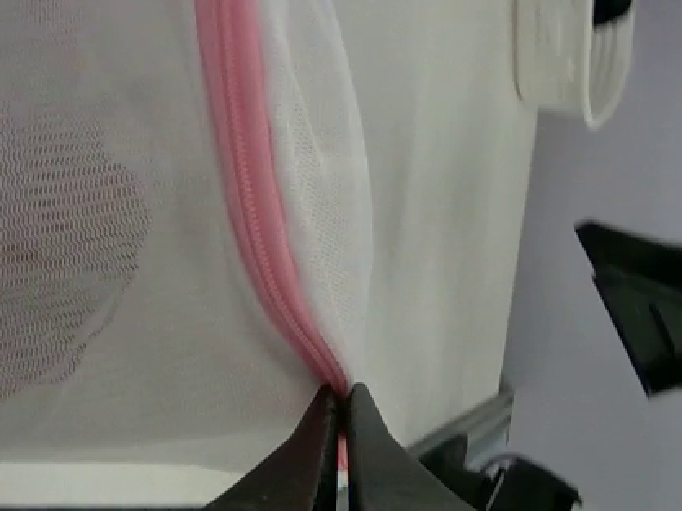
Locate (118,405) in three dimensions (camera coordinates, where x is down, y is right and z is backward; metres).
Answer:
(0.044, -0.066, -0.186)

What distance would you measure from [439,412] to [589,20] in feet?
1.43

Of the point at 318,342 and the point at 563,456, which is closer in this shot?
the point at 318,342

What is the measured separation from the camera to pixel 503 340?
34.15 inches

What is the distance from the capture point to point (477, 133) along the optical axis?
26.59 inches

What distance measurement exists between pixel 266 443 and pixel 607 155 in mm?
811

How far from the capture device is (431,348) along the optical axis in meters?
0.66

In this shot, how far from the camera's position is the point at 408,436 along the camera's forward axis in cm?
64.4

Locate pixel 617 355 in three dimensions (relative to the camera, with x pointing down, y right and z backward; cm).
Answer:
(13.6, 37.9, -86.2)

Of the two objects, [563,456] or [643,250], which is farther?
[563,456]

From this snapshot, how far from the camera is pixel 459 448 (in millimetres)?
750

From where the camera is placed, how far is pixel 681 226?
0.82 m

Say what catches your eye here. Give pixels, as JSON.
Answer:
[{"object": "pink zipper", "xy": [242, 164]}]

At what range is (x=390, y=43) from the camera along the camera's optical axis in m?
0.50

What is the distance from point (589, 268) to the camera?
880 millimetres

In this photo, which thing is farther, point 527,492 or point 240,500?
point 527,492

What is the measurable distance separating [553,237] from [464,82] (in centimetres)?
35.8

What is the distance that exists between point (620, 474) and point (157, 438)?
2.798 feet
